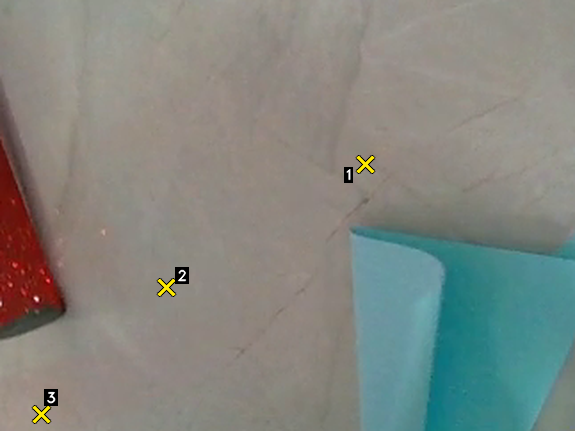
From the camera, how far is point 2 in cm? 31.9
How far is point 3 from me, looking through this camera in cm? 46.1
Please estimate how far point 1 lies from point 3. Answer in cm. 33.5
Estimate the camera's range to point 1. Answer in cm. 21.6
